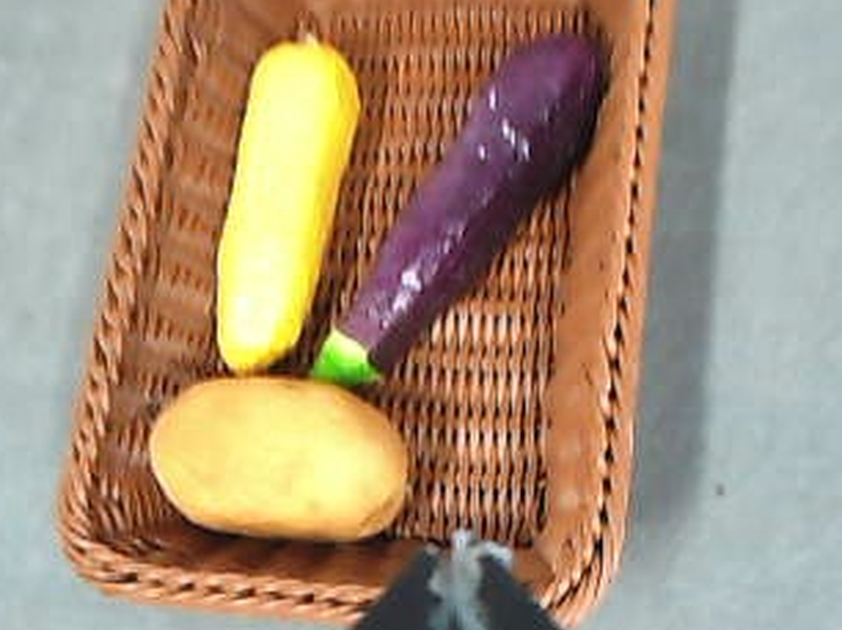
If this photo were flipped top-to-bottom, would the purple eggplant be to the left or right of the orange-brown potato?
right
If a robot used the purple eggplant's position as its estimate of where the orange-brown potato is, which way would that estimate be off in the image, left or right?
right
